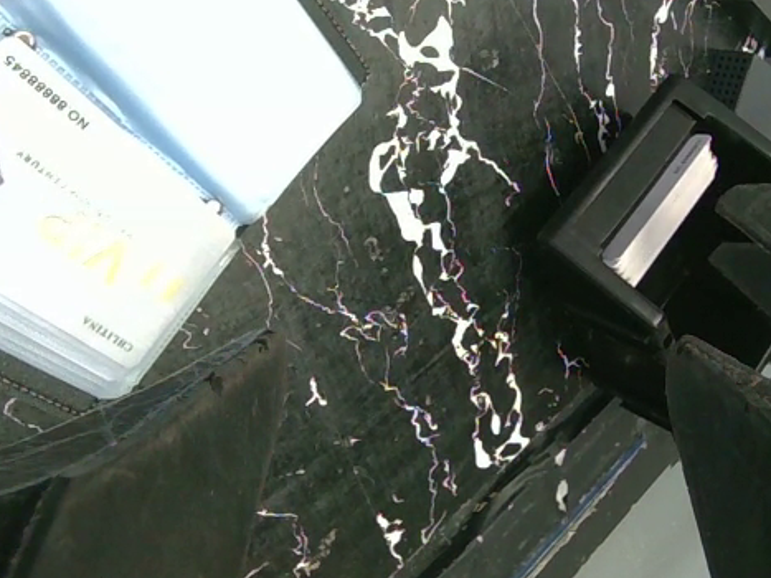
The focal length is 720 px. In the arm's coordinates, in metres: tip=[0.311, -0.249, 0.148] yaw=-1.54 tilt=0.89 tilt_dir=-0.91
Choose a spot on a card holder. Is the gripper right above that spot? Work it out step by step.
Card holder: pixel (32, 190)
Going straight down, the gripper lands at: (213, 211)
Error right in the image ≈ -0.048 m
Error up in the image ≈ 0.019 m
Image right, in the arm's axes = (cos(yaw), sin(yaw)) = (cos(-1.54), sin(-1.54)) = (0.031, -1.000)
Image up, in the arm's axes = (-sin(yaw), cos(yaw)) = (1.000, 0.031)
Move = error right × image right + error up × image up = -0.048 × (0.031, -1.000) + 0.019 × (1.000, 0.031) = (0.018, 0.049) m
Target = tip + move = (0.311, -0.249) + (0.018, 0.049) = (0.329, -0.200) m
Length of the move = √(0.018² + 0.049²) = 0.052 m
Lined up (within 0.02 m)? 0.052 ≥ 0.02, so no
